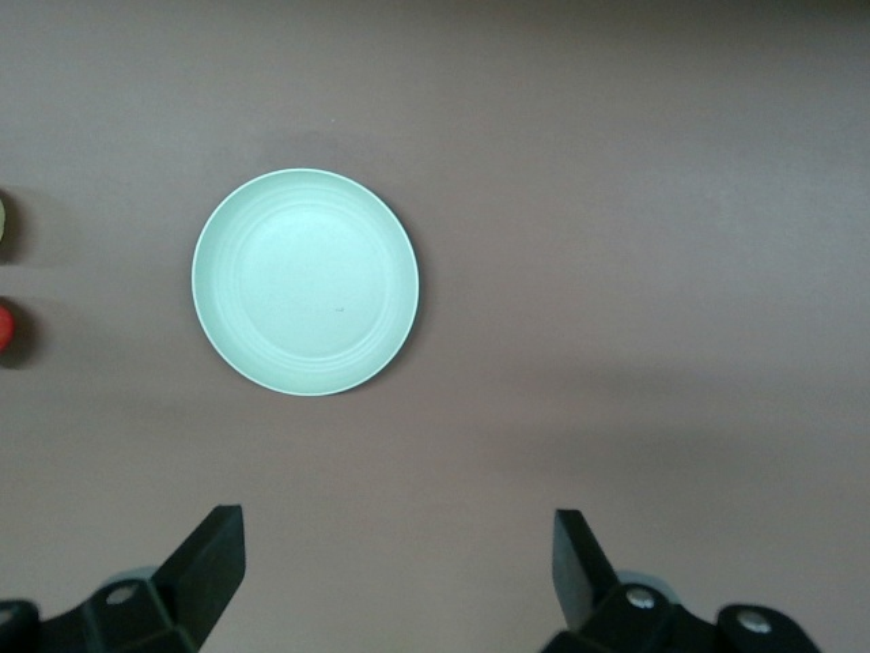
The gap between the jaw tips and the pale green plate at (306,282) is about 41 centimetres.
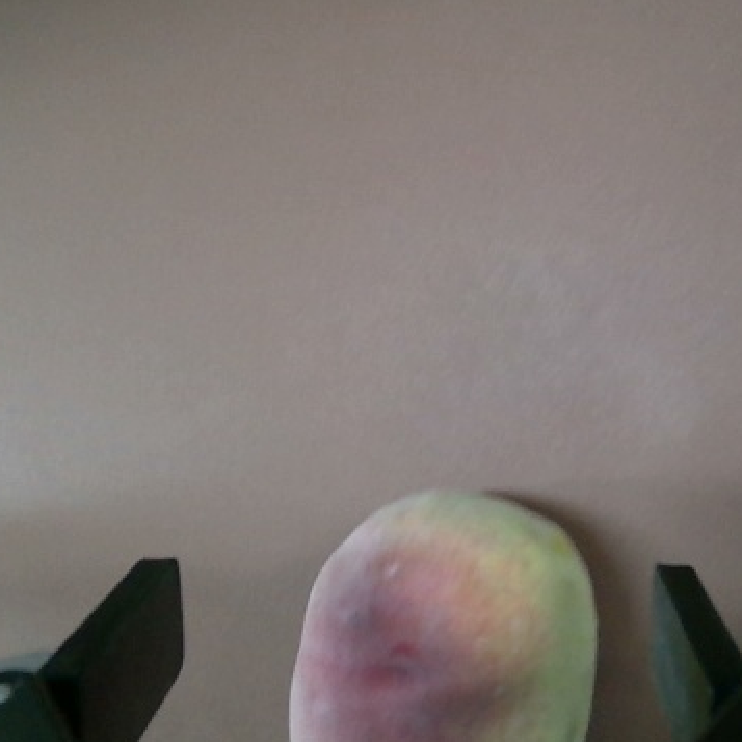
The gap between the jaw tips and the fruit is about 2 centimetres.
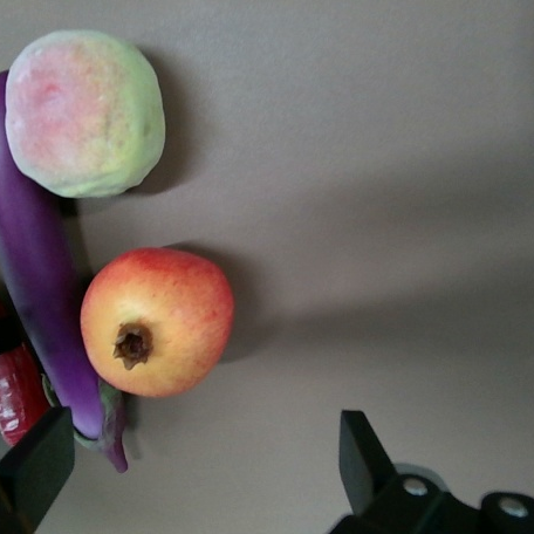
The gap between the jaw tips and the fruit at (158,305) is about 6 centimetres.
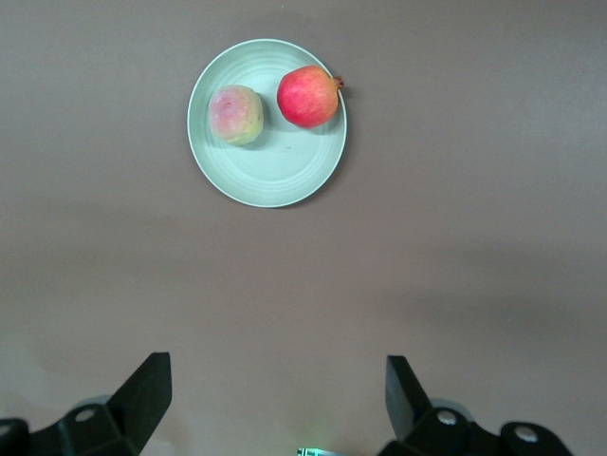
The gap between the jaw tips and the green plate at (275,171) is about 41 centimetres.
